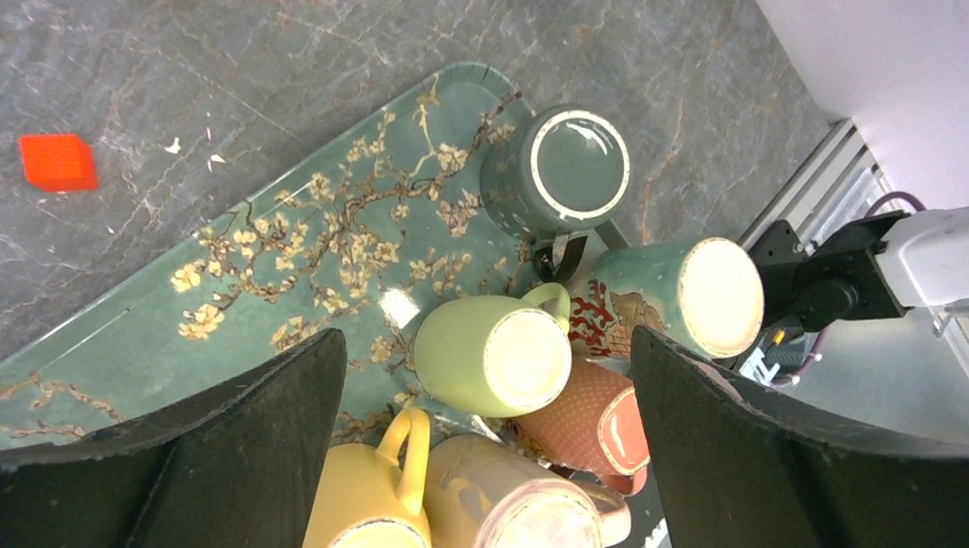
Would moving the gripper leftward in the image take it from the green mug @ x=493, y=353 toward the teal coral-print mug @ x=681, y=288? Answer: No.
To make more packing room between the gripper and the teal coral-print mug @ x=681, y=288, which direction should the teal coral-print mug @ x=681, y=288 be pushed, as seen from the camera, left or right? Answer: Right.
